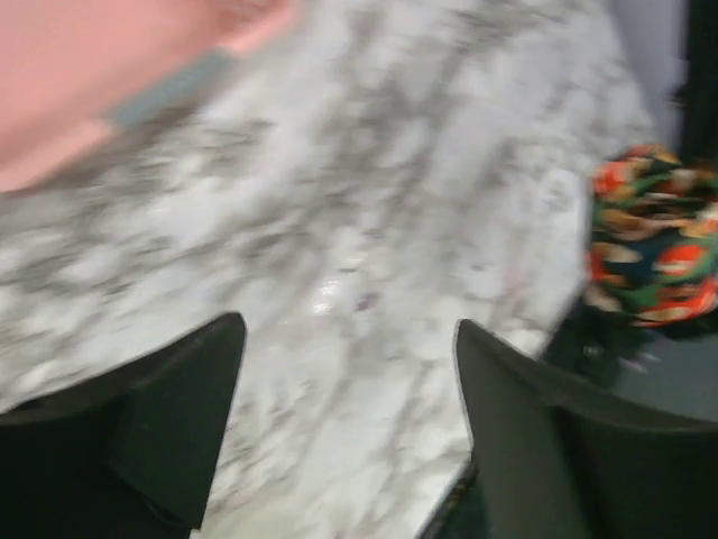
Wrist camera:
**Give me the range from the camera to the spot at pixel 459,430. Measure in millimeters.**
448 mm

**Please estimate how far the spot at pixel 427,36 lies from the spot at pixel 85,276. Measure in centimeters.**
37.7 cm

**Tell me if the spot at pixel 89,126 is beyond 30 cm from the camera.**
no

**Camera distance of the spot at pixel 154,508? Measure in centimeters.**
8.9 cm

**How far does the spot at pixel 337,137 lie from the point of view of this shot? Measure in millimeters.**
381 mm

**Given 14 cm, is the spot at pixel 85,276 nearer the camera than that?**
no

